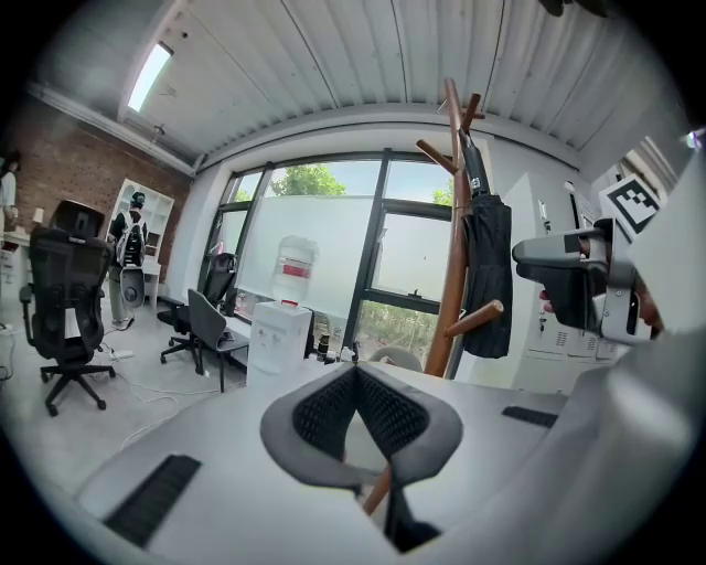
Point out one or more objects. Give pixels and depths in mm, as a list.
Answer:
- stand (455, 255): 234 mm
- umbrella (485, 276): 183 mm

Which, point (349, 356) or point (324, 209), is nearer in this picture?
point (349, 356)

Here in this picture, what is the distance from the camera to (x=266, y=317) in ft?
3.098

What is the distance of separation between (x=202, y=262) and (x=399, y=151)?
10.283 ft

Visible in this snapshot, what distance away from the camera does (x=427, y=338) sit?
1288 millimetres

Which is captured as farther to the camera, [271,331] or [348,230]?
[348,230]

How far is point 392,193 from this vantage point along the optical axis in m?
1.476

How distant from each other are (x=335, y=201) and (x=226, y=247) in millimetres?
1749

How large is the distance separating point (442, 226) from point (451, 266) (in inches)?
51.98

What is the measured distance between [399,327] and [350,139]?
6.307 ft

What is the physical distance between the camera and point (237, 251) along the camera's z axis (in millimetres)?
1871

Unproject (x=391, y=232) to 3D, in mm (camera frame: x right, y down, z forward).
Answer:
(333, -450, 1425)

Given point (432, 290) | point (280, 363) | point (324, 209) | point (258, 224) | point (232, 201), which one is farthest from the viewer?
point (232, 201)

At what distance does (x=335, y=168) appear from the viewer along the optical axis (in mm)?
1678

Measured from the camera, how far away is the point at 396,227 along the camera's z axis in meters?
1.414

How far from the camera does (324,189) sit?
1679 mm

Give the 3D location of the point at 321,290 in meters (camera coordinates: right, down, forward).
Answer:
(-0.303, 0.075, 1.564)

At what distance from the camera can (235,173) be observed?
219.0cm
